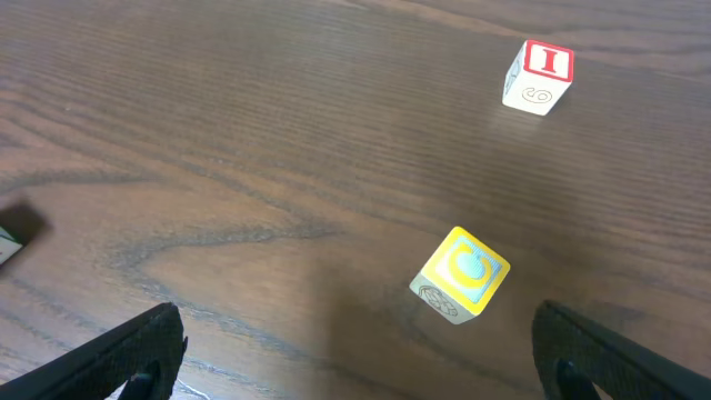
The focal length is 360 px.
In camera coordinates, the surface at (x=526, y=319) has a depth of 7.0 inches.
In the depth comparison of the surface at (x=682, y=238) and the surface at (x=642, y=119), the closer one is the surface at (x=682, y=238).
In this image, the surface at (x=316, y=93) is behind the surface at (x=283, y=343) by roughly 2.7 inches.
distance from the surface at (x=102, y=40) to the surface at (x=642, y=119) is roughly 14.6 inches
In this photo, of the surface at (x=513, y=309) and the surface at (x=102, y=40), the one closer to the camera is the surface at (x=513, y=309).
The distance from the surface at (x=682, y=238) to the surface at (x=526, y=319) is 4.3 inches.
